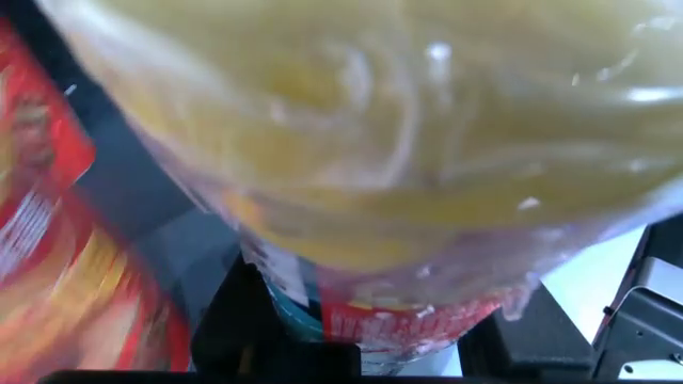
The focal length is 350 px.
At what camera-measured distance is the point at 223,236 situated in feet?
0.834

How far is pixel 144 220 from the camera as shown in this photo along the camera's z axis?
262mm
